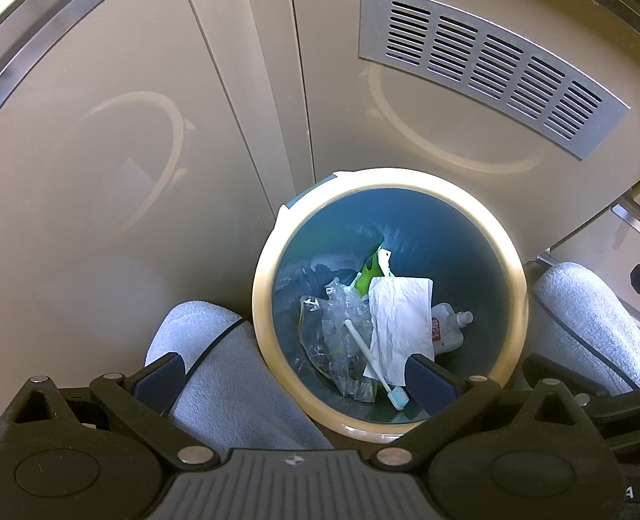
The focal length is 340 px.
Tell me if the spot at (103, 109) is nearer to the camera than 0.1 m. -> No.
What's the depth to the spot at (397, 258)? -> 526 mm or so.
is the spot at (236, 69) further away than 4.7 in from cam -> Yes.
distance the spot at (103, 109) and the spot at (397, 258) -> Straight line: 448 mm.
